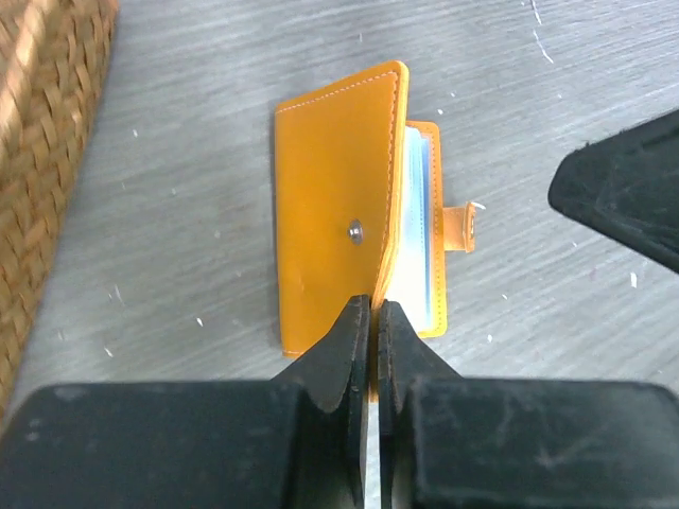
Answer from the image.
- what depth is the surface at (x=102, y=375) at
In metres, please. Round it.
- Roughly 0.18 metres from the viewpoint.
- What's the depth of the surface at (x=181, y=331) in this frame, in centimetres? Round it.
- 19 centimetres or so.
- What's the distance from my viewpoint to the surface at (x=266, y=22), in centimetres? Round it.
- Close to 20 centimetres.
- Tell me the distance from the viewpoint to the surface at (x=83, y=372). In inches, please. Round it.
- It's roughly 7 inches from the lens.
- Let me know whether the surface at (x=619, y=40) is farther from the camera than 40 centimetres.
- No
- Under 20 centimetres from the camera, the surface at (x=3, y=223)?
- Yes
